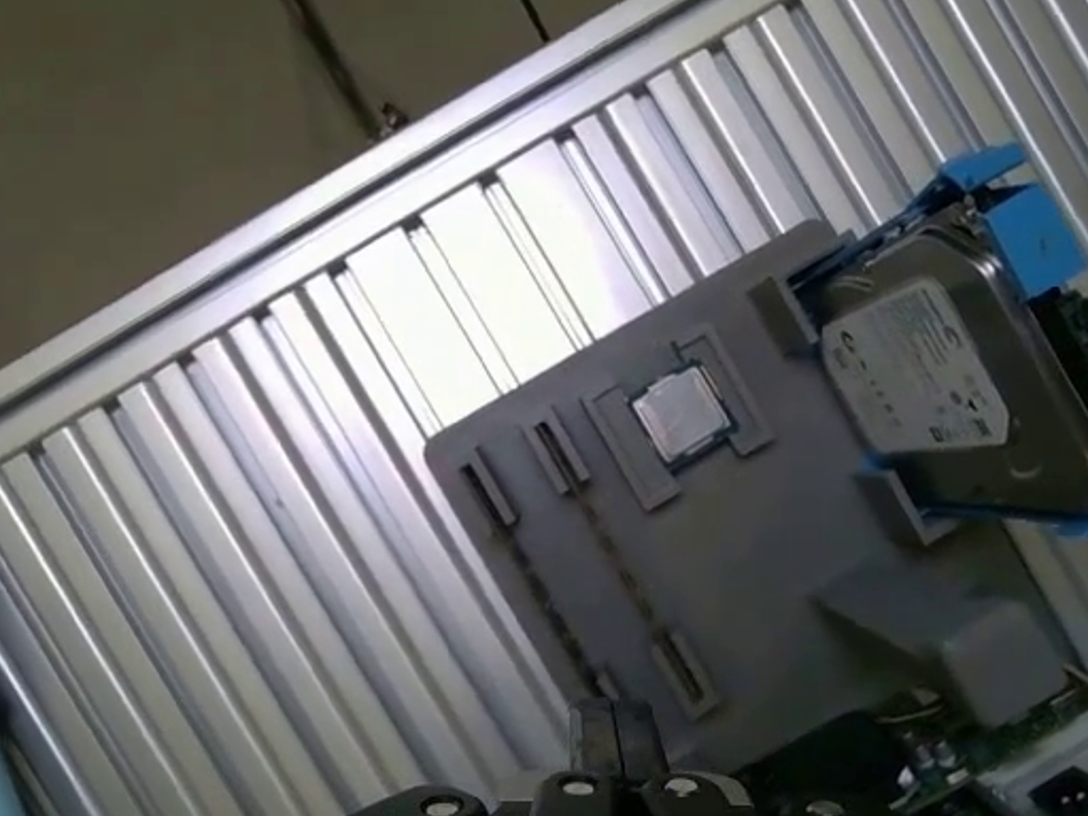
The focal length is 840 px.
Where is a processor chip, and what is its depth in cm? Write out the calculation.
Location: (685, 419)
Endpoints: (663, 378), (701, 451)
Size in the image = √((701 - 663)² + (451 - 378)²) = 82 px
Actual size ≈ 3.5 cm
Depth = focal length × actual size / size in the image = 840 × 3.5 / 82 = 35.9 cm
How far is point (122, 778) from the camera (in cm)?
37.8
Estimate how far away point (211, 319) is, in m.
0.374
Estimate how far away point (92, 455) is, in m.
0.378
